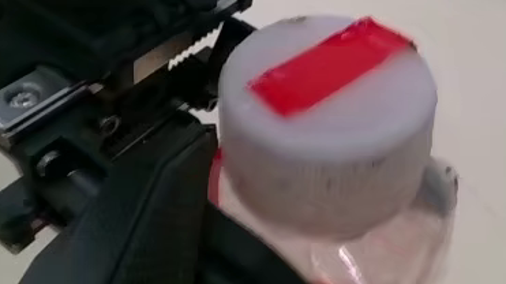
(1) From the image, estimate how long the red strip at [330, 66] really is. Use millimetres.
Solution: 30 mm
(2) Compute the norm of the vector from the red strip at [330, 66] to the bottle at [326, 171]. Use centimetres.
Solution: 1.9 cm
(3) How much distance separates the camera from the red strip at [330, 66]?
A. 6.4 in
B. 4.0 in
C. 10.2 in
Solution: B
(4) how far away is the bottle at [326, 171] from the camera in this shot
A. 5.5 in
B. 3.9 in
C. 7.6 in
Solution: B
